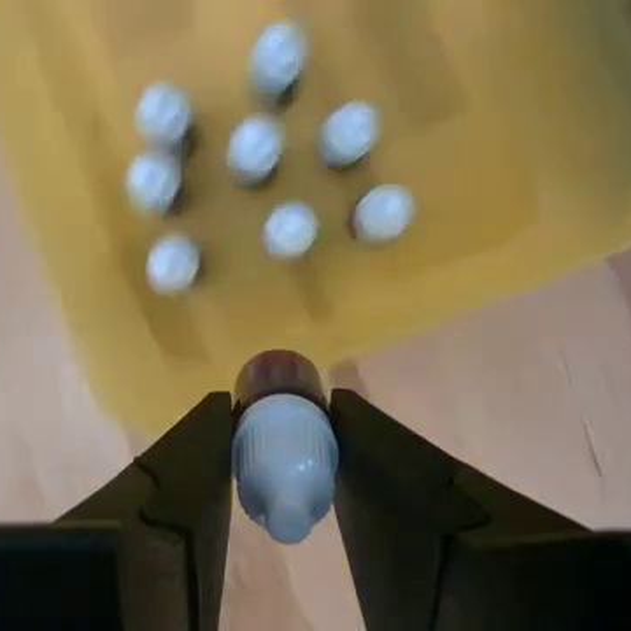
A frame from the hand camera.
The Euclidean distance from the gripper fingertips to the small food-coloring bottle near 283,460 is 1.1 inches.
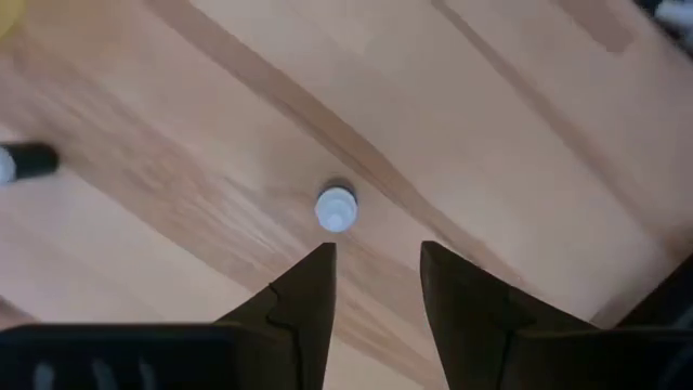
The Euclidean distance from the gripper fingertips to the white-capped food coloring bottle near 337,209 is 1.8 inches.
